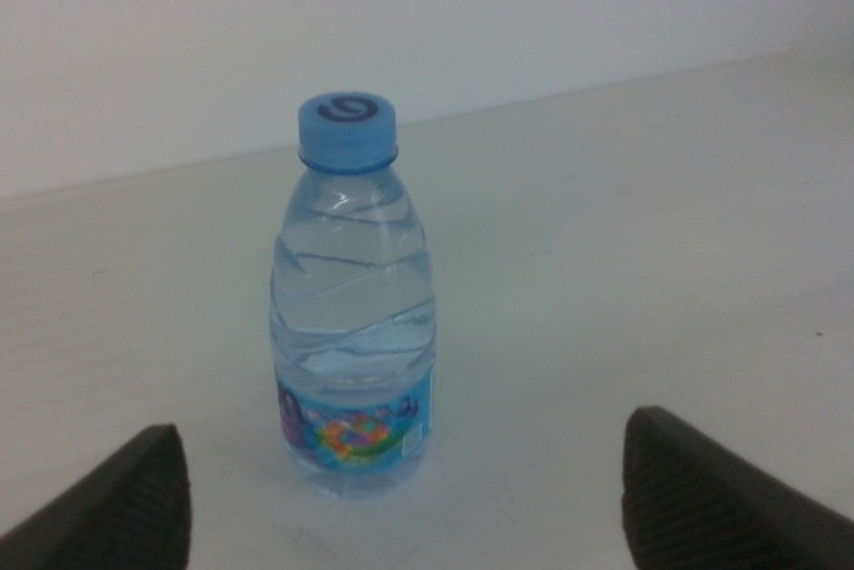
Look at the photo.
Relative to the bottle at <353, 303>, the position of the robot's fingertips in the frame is lower.
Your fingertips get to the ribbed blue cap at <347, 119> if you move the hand 1 inch left, 2 inches up and 5 inches forward.
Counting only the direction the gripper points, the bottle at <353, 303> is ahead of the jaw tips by 5 inches.
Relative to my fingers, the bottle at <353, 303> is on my left.
